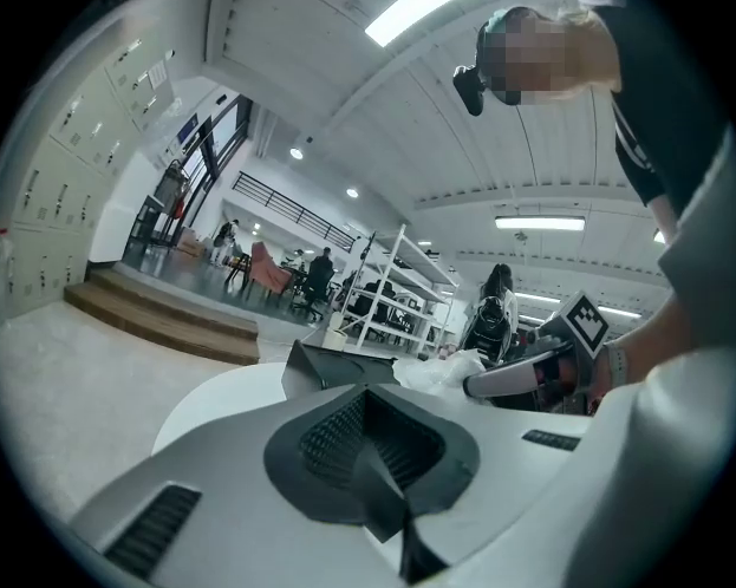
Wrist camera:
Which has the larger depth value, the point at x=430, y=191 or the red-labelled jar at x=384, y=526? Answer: No red-labelled jar in view, so I can't say.
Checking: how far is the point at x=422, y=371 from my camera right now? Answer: About 0.7 feet.
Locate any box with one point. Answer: x=336, y=368
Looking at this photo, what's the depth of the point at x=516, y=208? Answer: Close to 5.9 feet.
